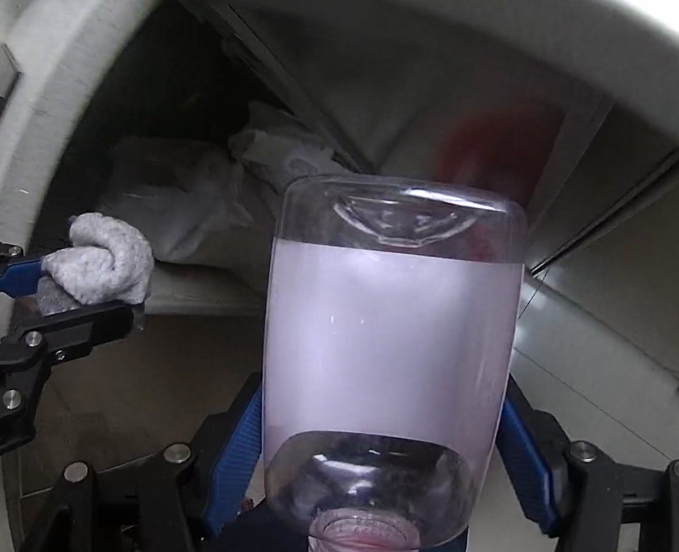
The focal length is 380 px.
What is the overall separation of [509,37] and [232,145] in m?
0.512

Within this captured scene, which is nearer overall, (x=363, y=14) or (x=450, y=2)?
(x=450, y=2)

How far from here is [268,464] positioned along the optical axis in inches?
3.73

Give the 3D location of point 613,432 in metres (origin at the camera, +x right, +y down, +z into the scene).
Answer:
(0.611, 0.361, 0.612)

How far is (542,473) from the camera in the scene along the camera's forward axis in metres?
0.066

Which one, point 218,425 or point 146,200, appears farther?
point 146,200

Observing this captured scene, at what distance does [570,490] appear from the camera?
60mm

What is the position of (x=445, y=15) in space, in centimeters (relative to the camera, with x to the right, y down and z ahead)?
(4.2, -11.2, 12.5)

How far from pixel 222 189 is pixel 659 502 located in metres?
0.563

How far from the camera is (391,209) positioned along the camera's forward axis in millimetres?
88

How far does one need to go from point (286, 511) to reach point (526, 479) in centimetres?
6.6

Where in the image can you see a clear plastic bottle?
(387, 346)

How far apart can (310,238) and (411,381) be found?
4.4 centimetres

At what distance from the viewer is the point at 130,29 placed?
0.195 meters

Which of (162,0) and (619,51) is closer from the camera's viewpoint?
(619,51)

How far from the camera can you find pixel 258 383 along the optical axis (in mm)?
107

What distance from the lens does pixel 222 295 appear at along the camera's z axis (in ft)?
1.896

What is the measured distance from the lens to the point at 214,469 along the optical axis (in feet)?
0.245
